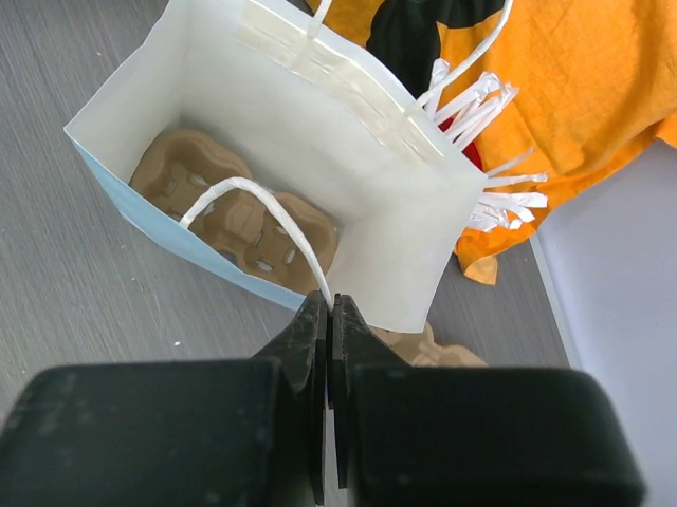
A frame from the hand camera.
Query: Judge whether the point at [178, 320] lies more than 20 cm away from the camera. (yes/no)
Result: Yes.
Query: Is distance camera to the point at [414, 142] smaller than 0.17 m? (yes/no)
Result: No.
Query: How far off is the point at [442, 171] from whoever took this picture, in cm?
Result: It's roughly 27.8 cm from the lens.
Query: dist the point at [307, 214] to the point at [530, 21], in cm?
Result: Close to 28.0 cm.
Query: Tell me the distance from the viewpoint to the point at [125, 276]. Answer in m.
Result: The point at [125, 276] sits about 0.421 m away.
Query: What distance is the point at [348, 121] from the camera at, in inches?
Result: Close to 11.7 in.
